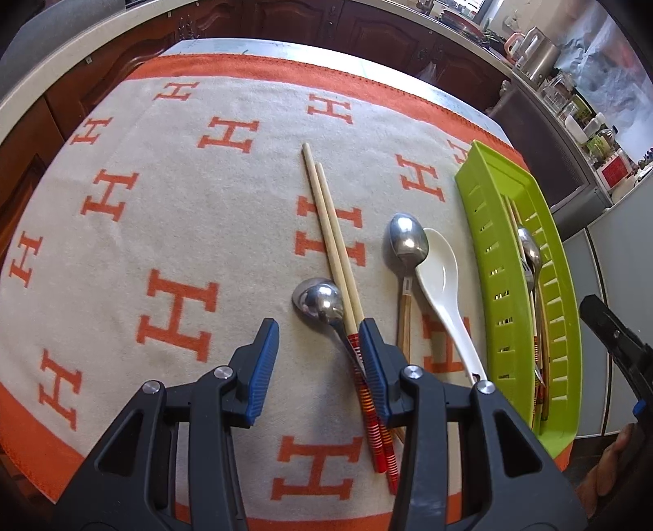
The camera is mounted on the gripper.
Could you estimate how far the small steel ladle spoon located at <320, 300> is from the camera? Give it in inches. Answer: 5.4 in
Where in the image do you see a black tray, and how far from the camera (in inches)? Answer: I can't answer that: there isn't a black tray in the photo.
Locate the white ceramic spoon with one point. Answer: <441, 282>
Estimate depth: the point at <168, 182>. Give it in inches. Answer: 6.1 in
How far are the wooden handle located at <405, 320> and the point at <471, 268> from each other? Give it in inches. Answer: 3.5 in
